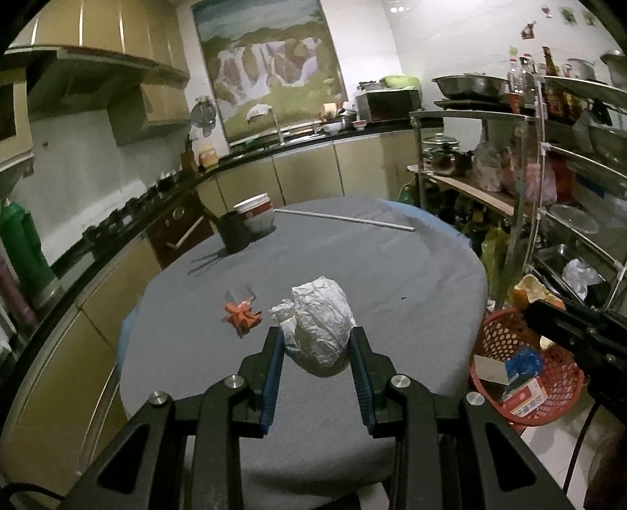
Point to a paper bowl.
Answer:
(256, 213)

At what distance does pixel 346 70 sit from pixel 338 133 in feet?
2.631

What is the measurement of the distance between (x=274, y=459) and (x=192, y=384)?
0.190 m

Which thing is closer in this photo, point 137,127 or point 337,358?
point 337,358

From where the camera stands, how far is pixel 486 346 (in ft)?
1.260

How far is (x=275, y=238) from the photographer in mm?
728

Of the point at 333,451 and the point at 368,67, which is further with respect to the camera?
the point at 368,67

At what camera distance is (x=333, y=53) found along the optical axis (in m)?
1.726

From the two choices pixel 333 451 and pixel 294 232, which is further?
pixel 294 232

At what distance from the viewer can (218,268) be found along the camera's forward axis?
0.653 metres

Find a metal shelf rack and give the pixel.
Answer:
(562, 193)

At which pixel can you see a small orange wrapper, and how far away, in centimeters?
(242, 314), 42.5 centimeters

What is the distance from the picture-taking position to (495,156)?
0.661 m

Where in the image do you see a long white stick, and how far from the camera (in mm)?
(355, 220), 702 mm

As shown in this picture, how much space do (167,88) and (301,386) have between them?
2193 mm

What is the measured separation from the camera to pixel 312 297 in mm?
112

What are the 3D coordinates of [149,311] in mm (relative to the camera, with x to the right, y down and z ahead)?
(-424, 139, 544)

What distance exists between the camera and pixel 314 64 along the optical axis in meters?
1.779

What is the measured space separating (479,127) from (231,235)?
4.746 ft

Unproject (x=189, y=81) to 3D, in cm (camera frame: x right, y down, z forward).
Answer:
(-112.0, -160.0, 169.3)

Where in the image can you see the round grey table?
(397, 275)

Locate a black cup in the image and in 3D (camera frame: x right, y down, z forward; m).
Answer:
(234, 232), at (-0.225, -0.066, 0.694)

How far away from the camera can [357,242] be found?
1.979ft
